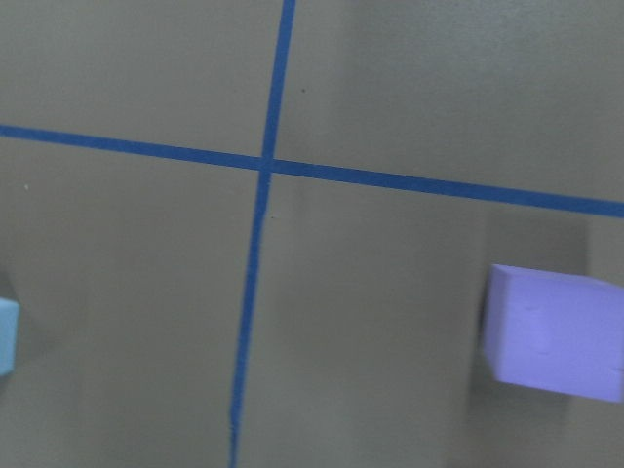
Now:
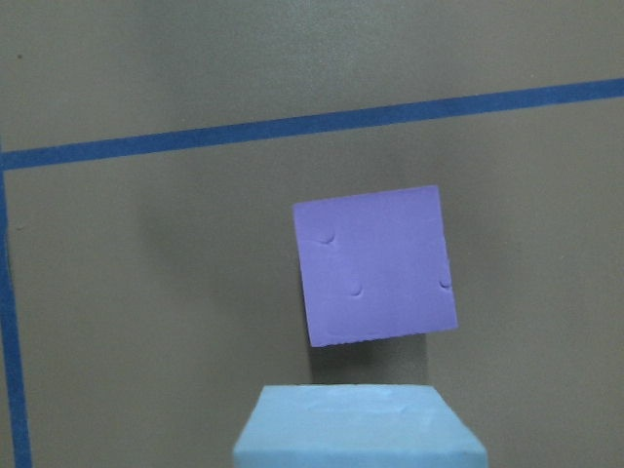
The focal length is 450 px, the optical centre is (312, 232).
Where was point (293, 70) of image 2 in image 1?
[516, 149]
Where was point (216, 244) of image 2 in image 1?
[415, 268]
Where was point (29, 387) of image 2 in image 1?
[252, 330]
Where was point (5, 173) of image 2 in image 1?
[273, 174]
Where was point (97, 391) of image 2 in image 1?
[298, 348]
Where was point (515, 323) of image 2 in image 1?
out of view
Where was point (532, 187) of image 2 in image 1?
out of view
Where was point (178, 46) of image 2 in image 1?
[427, 109]
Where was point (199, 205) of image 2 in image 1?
[409, 235]
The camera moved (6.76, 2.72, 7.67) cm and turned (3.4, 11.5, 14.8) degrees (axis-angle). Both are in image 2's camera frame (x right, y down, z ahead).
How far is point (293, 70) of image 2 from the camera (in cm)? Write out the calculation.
In image 1: (516, 149)
Lens distortion: small
Without the rotation = (516, 149) rotated by (-3.4, -11.5, -14.8) degrees = (392, 146)
Parallax in x = 392 − 293 = 99 px
Pixels from centre = 392 − 312 = 80 px
Depth = (focal length × move right − pixels from centre × move ahead) / parallax = (450 × 6.76 − 80 × 7.67) / 99 = (3042 − 613.6) / 99 = 2428.4 / 99 = 24.5 cm
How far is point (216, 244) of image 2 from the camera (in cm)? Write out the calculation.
In image 1: (415, 268)
Lens distortion: small
Without the rotation = (415, 268) rotated by (-3.4, -11.5, -14.8) degrees = (333, 278)
Parallax in x = 333 − 216 = 117 px
Pixels from centre = 333 − 312 = 21 px
Depth = (focal length × move right − pixels from centre × move ahead) / parallax = (450 × 6.76 − 21 × 7.67) / 117 = (3042 − 161.07) / 117 = 2880.93 / 117 = 24.6 cm
